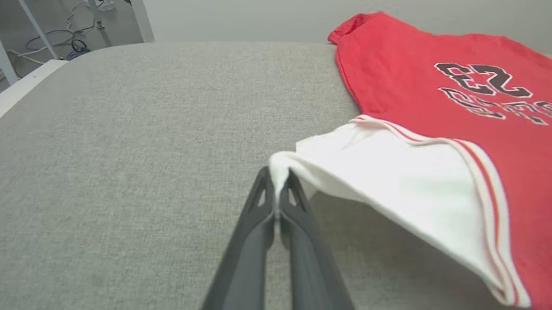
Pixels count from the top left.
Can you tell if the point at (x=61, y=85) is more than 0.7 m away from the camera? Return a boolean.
false

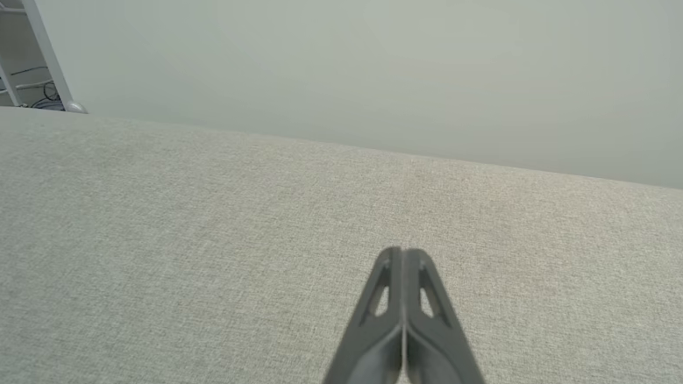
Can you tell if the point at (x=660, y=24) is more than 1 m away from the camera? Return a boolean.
false

